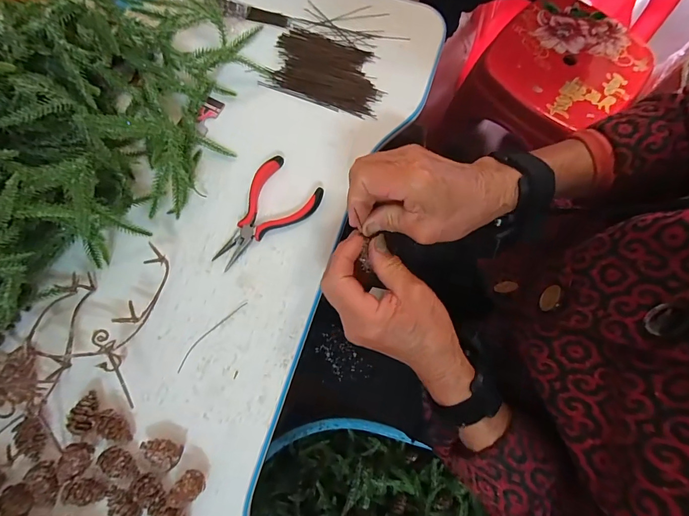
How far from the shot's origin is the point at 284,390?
0.35m

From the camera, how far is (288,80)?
0.43m

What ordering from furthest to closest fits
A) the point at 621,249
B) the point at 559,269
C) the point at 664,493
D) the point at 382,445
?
the point at 382,445, the point at 559,269, the point at 621,249, the point at 664,493

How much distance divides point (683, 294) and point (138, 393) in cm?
43.6

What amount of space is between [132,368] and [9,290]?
12.1 centimetres

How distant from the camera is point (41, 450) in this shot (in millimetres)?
331

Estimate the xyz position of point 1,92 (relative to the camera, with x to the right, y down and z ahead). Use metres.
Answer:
(-0.296, -0.143, 0.320)

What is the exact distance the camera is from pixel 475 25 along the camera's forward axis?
116.6cm

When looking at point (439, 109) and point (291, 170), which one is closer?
point (291, 170)

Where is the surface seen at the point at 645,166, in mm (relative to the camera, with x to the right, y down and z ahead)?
(246, -75, 302)

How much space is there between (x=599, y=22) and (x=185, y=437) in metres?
0.93

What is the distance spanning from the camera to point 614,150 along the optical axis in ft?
1.01

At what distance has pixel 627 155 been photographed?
0.999 ft

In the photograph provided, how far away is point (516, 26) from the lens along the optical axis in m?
0.69

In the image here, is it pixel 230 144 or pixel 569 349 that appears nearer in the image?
pixel 569 349

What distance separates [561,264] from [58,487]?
48.0cm

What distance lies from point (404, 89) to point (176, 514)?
0.48m

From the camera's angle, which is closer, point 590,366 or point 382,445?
point 590,366

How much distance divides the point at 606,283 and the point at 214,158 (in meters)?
0.39

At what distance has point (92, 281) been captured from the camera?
1.230 feet

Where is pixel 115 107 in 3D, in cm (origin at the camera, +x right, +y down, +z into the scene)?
(-25.3, -16.6, 40.9)

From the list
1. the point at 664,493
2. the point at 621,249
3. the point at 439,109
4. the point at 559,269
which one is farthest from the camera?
the point at 439,109

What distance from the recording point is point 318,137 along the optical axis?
41.8cm
